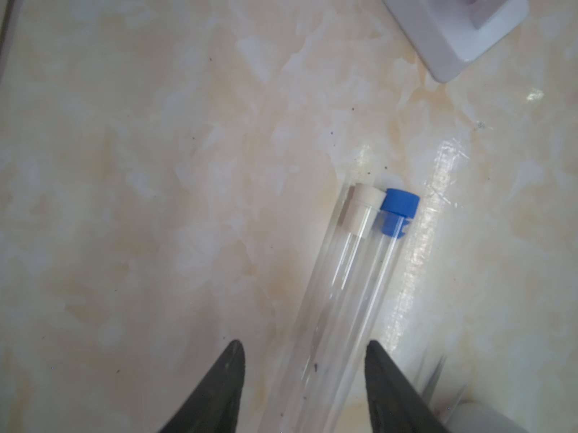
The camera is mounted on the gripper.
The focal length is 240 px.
Q1. How far must I translate sideways so my jaws align with the rack near <449, 40>?
A1. Right: 6.7 cm.

Q2. What vertical correction in the tool frame aligns the tool tip with the rack near <449, 40>?
A2. Up: 10.5 cm.

Q3. Find the distance between the rack near <449, 40> and the camera.
A3. ~10.7 cm.

